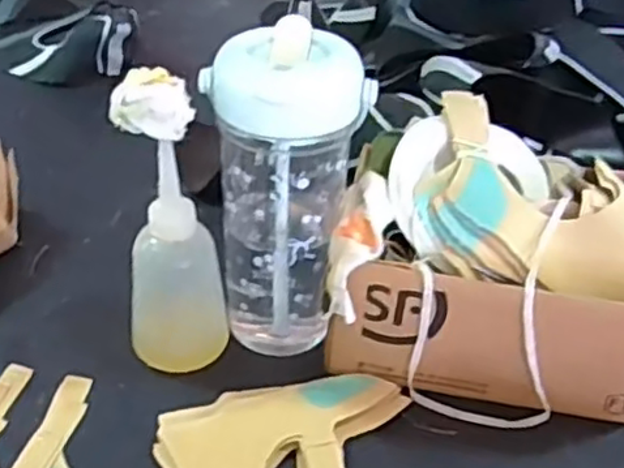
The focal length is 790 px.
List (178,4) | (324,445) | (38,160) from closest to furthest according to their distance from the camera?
(324,445) < (38,160) < (178,4)

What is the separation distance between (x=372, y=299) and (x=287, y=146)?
10.8 cm

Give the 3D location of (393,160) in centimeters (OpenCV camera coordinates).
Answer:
(5.3, -4.7, 53.1)

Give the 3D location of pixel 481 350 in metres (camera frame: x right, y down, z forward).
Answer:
(0.105, 0.073, 0.495)

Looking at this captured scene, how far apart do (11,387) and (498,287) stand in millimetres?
324

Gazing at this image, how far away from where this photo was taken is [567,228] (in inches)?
19.94

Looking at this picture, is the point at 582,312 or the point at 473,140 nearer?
the point at 582,312

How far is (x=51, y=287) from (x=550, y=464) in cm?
38.5

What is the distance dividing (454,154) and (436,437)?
18.8 cm

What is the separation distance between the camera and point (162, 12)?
3.509 feet

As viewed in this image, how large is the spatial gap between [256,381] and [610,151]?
0.436m

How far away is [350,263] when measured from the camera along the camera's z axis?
47.4cm

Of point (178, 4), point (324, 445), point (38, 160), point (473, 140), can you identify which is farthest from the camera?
point (178, 4)

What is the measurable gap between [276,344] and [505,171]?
0.688 feet

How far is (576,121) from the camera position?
30.11 inches

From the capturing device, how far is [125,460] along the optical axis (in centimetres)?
47.1

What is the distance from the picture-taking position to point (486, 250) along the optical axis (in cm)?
49.5

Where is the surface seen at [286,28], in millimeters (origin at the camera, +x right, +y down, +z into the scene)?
(-16, -123, 486)

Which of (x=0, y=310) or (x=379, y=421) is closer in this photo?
(x=379, y=421)

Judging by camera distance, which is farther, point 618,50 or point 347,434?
point 618,50

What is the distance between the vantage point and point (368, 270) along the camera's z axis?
48.9 centimetres

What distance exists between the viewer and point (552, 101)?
0.746 metres

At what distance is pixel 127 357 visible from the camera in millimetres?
545
